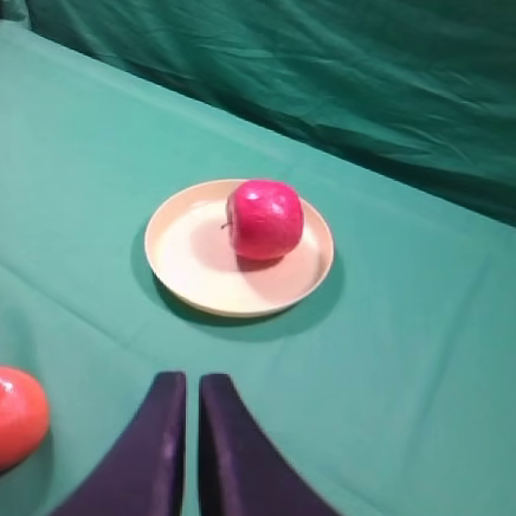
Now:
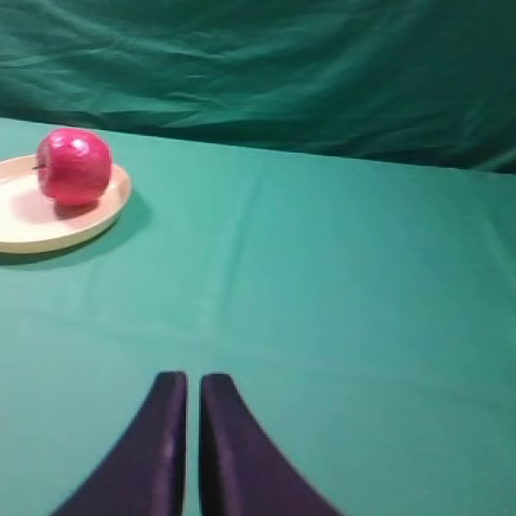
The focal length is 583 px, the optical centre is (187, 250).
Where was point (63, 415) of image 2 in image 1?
out of view
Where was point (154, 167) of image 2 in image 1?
[360, 219]
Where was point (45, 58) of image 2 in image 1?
[270, 55]
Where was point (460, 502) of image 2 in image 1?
out of view
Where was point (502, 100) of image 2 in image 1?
out of view
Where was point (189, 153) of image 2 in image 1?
[404, 206]
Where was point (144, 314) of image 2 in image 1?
[318, 435]
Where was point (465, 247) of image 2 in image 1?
out of view
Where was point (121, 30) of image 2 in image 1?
[364, 48]
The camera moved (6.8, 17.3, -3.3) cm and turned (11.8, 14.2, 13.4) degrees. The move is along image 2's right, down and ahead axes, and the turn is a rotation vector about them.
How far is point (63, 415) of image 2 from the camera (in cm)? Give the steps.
Match in image 1: out of view, so can't triangulate
Estimated depth ≈ 39.4 cm
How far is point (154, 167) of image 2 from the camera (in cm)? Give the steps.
Match in image 1: (360, 219)
Lens distortion: small
Without the rotation = (360, 219) rotated by (-11.8, -14.2, -13.4) degrees = (214, 317)
Parallax in y = 317 - 167 = 150 px
Pixels from centre = 317 - 250 = 67 px
Depth = (focal length × move down - pixels from centre × move ahead) / parallax = (583 × 17.3 - 67 × (-3.3)) / 150 = (10085.9 - (-221.1)) / 150 = 10307 / 150 = 68.7 cm
